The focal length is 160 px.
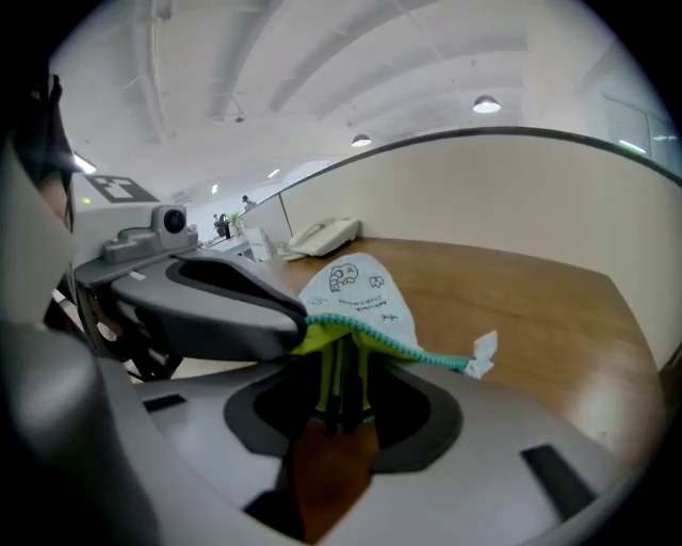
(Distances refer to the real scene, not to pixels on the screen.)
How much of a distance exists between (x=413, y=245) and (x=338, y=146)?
557.0 centimetres

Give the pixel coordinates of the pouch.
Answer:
(357,287)

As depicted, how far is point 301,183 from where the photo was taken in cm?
66.2

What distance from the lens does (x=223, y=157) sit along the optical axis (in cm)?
283.2

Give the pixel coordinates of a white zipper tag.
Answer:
[483, 353]

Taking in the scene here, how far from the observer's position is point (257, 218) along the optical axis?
1227 millimetres

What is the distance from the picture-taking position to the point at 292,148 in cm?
374.0

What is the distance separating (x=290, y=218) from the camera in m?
0.857

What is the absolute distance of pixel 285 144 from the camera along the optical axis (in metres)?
3.575

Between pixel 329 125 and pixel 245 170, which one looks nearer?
pixel 245 170

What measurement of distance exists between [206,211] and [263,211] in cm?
392.7

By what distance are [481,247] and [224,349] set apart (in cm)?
46.9

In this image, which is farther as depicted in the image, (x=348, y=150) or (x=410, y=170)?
(x=348, y=150)

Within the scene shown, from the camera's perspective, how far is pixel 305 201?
0.696 m

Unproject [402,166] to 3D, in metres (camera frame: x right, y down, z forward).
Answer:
(0.152, -0.278, 0.360)

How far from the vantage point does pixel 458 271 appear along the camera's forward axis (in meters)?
0.263

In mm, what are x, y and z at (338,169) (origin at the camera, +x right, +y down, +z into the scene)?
(-18, -359, 495)

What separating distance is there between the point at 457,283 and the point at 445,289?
1.17 inches

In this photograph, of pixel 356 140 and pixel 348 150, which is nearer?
pixel 356 140
